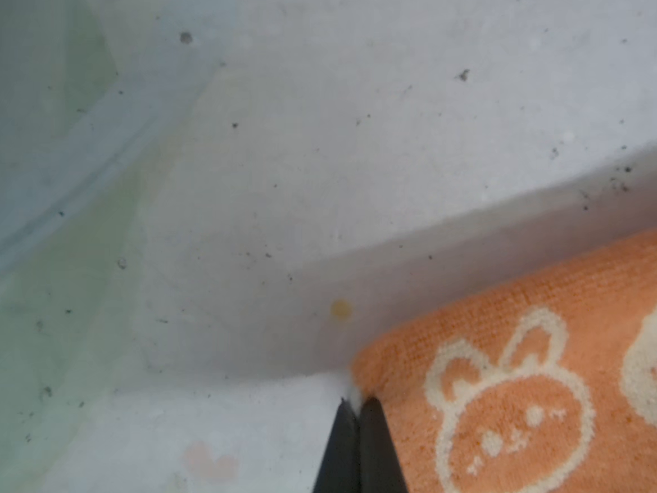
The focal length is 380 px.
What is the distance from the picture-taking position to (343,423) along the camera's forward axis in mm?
88

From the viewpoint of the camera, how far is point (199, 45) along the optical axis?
3.75 inches

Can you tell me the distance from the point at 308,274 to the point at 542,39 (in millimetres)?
87

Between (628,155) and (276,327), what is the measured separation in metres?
0.110

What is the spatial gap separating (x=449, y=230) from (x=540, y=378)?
0.045 meters

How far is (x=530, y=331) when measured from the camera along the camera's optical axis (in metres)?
0.099

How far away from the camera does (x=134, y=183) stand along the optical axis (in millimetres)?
104

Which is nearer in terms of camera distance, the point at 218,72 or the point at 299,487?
the point at 218,72

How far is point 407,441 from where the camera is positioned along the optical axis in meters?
0.107

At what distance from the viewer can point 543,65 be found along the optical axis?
0.094m

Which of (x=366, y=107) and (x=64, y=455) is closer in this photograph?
(x=366, y=107)

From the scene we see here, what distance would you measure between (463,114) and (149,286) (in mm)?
96

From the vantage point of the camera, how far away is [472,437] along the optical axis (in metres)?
0.108

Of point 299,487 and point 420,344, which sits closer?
point 420,344

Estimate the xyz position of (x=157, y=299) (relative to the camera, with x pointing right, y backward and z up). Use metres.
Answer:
(-0.046, -0.111, -0.013)

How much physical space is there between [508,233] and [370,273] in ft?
0.135

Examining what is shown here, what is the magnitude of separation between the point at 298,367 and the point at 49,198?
0.258ft

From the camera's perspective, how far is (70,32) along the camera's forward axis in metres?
0.095

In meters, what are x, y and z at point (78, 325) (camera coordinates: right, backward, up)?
(-0.067, -0.113, -0.020)

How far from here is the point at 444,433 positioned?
10.7cm

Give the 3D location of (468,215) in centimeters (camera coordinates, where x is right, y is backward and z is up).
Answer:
(4.0, -10.4, 0.8)
